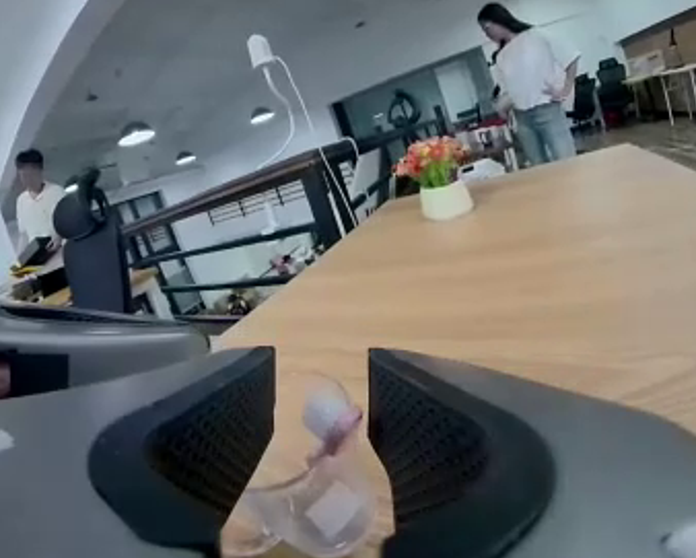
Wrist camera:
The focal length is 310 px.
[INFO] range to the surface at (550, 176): 26.7 in.
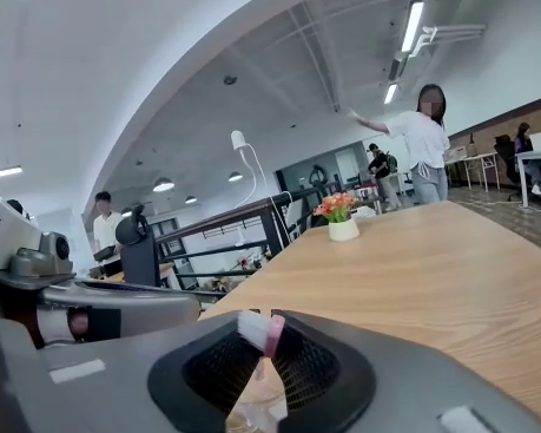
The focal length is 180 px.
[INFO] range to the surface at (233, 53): 84.0 in.
